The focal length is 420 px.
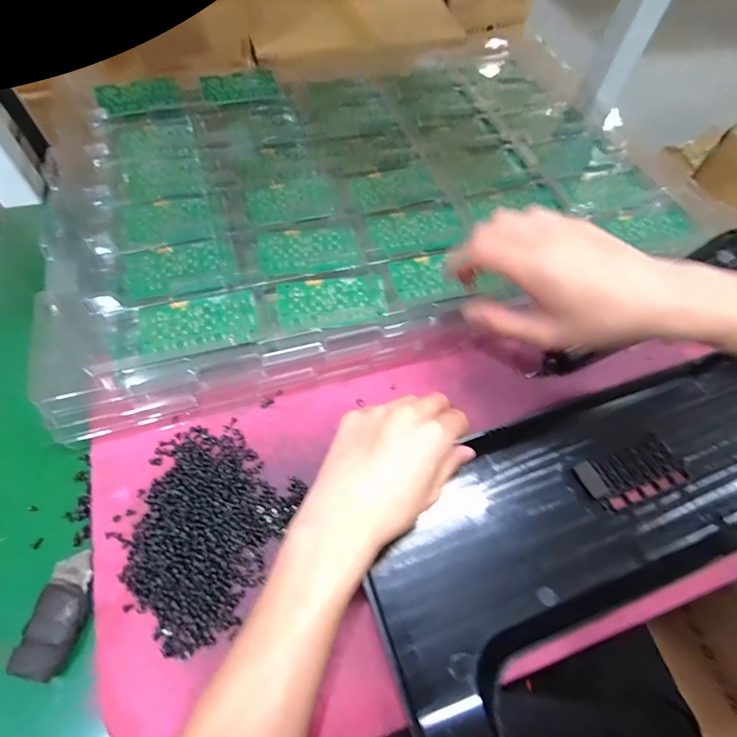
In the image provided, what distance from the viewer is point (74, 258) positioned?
0.372 metres

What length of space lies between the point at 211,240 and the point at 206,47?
727 millimetres

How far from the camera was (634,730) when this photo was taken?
0.401 metres

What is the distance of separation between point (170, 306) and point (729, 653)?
882 millimetres

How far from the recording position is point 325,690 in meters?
0.263

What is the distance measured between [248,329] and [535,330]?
225 mm

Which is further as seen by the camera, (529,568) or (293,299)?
(293,299)

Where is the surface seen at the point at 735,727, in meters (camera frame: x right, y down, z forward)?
(0.530, 0.518, 0.604)

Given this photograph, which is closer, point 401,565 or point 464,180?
point 401,565

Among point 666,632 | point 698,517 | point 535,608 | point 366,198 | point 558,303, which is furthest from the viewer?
point 666,632

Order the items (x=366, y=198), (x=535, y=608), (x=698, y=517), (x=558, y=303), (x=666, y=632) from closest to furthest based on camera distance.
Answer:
(x=558, y=303)
(x=535, y=608)
(x=698, y=517)
(x=366, y=198)
(x=666, y=632)

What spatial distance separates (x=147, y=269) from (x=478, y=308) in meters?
0.294

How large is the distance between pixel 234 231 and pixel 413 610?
362 millimetres

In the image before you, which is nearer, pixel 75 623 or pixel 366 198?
pixel 75 623

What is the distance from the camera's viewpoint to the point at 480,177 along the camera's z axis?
0.479 m

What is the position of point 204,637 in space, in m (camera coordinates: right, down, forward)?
(-0.108, 0.177, 0.271)

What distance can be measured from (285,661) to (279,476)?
132mm

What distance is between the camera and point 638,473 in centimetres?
34.4

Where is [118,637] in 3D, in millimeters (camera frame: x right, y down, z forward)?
(-163, 175, 267)

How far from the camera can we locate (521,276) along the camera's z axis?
262 mm

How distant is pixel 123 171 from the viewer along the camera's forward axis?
1.472 feet

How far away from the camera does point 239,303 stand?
36.0 centimetres

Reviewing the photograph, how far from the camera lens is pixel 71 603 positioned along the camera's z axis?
27.4 cm
